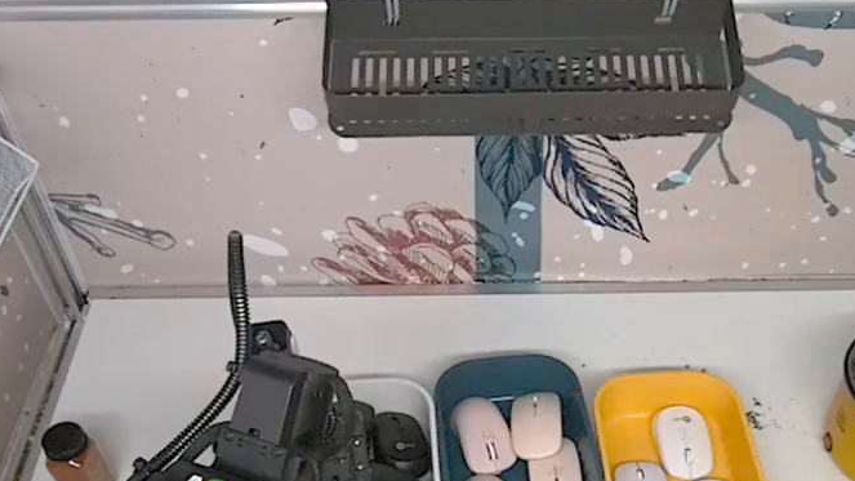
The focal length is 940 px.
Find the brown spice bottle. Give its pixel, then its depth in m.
(85, 472), 0.978 m
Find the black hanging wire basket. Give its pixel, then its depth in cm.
(486, 66), 106.9 cm
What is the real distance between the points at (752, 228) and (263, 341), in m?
0.74
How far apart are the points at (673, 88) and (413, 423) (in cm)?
46.0
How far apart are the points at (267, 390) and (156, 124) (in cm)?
59.7
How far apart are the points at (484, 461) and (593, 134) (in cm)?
41.4
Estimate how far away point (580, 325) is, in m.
1.27
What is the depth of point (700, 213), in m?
1.20
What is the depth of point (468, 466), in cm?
103.9
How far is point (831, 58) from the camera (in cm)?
103.3
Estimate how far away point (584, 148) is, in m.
1.13
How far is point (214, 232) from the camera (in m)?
1.22
